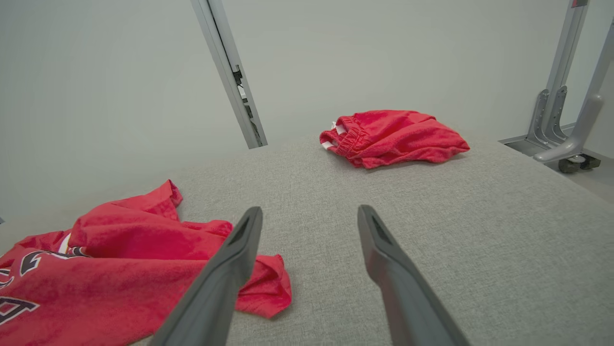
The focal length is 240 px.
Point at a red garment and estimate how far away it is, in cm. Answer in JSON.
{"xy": [389, 137], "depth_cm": 29.9}
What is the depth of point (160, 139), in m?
0.743
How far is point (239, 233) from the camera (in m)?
0.090
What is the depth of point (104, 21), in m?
0.579
